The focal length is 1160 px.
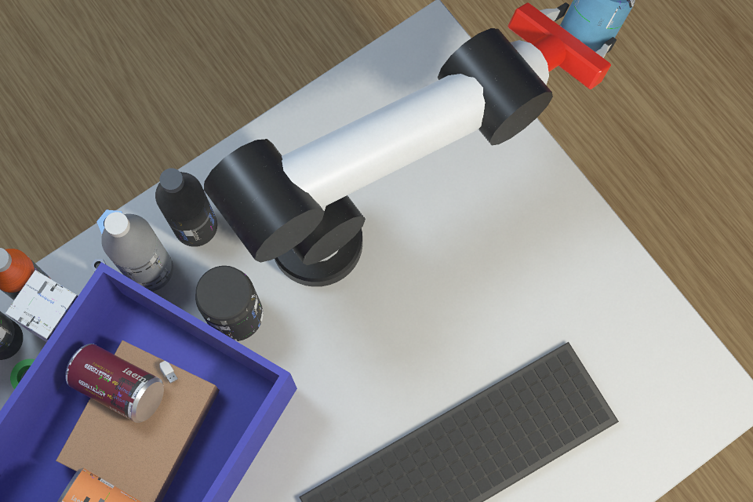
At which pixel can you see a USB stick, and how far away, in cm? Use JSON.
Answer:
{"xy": [168, 372], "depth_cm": 158.1}

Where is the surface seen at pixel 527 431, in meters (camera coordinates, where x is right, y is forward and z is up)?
(0.208, 1.595, -0.248)

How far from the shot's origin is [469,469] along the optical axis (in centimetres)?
158.4

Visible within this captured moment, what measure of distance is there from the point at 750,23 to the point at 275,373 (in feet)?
5.37

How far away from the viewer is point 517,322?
5.432 ft

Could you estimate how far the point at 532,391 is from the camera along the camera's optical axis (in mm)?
1613

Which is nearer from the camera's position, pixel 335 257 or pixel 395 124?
pixel 395 124

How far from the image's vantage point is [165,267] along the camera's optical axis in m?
1.63

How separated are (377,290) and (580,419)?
33.9 centimetres

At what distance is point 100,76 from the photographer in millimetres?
2617

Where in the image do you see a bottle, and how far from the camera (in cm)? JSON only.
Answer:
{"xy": [136, 250], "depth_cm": 152.0}

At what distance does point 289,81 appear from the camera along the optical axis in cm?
260.8

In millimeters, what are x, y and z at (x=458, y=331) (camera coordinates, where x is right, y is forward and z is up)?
(117, 1653, -115)

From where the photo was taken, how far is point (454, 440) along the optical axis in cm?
159.2

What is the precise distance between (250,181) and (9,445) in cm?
53.4

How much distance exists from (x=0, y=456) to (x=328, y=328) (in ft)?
1.57

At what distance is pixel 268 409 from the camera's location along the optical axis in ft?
4.95

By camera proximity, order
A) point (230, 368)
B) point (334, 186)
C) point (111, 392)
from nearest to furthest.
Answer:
point (334, 186), point (111, 392), point (230, 368)

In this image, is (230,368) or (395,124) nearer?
(395,124)
